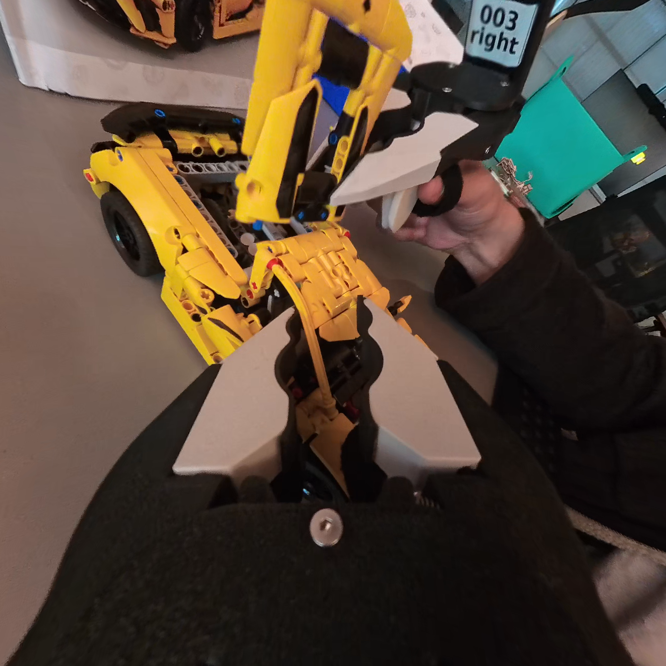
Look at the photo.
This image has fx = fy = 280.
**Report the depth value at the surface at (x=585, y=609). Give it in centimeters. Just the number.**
4

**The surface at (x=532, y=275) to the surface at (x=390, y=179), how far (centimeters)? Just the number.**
21

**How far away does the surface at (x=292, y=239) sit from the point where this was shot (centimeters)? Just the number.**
14

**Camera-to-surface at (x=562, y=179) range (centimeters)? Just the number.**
104

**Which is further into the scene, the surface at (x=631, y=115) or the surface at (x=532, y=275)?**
surface at (x=631, y=115)

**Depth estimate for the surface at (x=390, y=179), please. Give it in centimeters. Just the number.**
15

